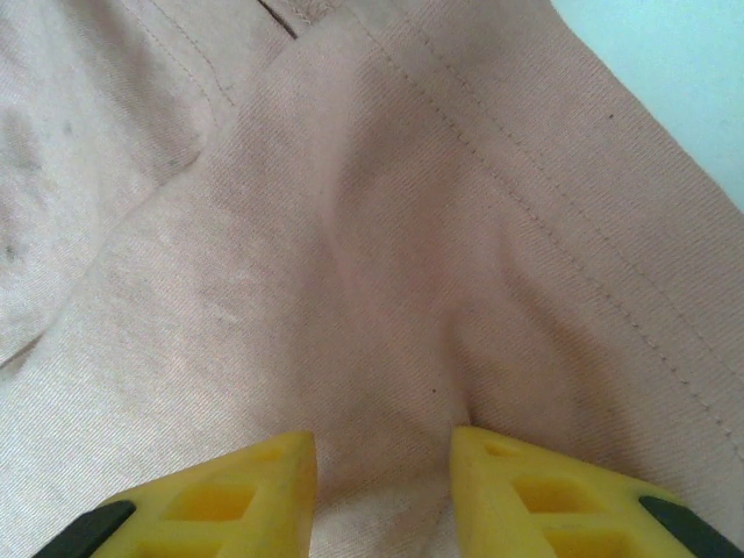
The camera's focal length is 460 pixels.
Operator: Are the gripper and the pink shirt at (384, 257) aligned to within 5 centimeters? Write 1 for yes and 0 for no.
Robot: 1
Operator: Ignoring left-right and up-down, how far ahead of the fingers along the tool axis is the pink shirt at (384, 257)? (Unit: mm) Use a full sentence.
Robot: The remaining forward travel before the fingers are even with the pink shirt at (384, 257) is 21 millimeters.
